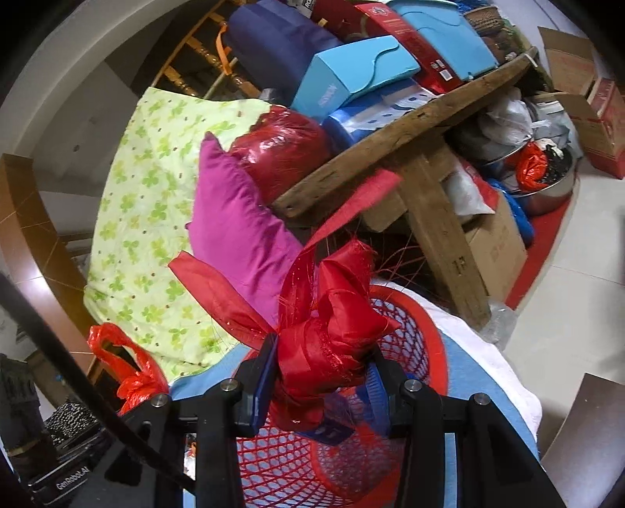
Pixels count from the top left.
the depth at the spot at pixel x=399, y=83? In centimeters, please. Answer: 37.3 centimeters.
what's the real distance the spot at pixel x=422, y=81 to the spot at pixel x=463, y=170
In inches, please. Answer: 9.6 inches.
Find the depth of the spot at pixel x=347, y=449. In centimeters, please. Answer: 22.9 centimeters.
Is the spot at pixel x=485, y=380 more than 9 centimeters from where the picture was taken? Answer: Yep.
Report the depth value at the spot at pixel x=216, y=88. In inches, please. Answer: 36.7 inches.
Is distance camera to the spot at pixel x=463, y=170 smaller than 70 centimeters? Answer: Yep.
